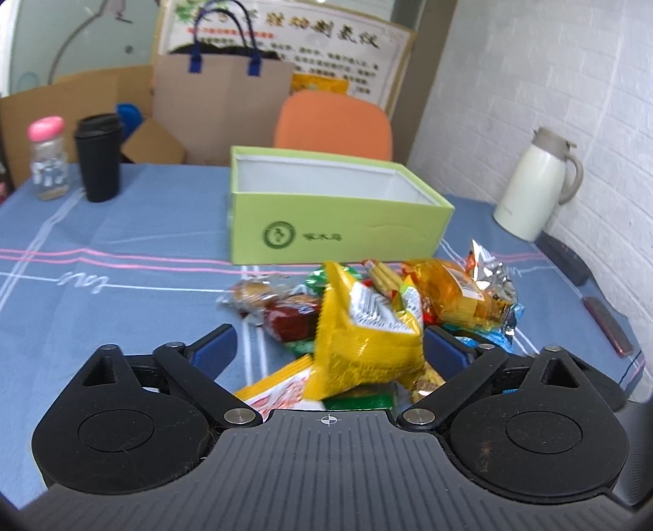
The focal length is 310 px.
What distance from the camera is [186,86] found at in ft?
2.335

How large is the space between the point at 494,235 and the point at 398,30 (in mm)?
908

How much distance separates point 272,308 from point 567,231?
0.715 metres

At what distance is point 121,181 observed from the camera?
0.425 metres

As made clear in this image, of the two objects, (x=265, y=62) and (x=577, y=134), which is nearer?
(x=577, y=134)

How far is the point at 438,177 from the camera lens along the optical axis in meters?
1.094

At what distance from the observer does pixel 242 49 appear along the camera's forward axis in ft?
2.514

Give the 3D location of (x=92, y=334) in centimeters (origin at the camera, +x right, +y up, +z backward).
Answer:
(-22.1, -7.0, -20.7)

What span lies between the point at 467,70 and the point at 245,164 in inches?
37.32

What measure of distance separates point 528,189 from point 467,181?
38.4 centimetres

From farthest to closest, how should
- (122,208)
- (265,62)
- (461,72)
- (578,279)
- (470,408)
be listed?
1. (461,72)
2. (265,62)
3. (578,279)
4. (122,208)
5. (470,408)

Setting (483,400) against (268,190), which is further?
(268,190)

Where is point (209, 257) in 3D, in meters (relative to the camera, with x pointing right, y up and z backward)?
(-0.144, 0.000, -0.334)

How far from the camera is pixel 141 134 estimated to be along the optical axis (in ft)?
1.966

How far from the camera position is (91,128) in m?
0.298

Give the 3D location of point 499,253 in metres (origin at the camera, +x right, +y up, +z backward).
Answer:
(0.319, 0.007, -0.523)

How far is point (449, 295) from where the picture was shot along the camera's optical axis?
0.259 meters

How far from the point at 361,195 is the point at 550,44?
2.448 ft

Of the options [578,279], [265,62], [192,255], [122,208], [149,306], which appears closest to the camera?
[149,306]

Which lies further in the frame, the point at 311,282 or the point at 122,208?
the point at 122,208

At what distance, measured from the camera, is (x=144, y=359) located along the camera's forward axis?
8.2cm

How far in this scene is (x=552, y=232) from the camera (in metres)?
0.626

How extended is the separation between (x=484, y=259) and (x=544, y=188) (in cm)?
39.9
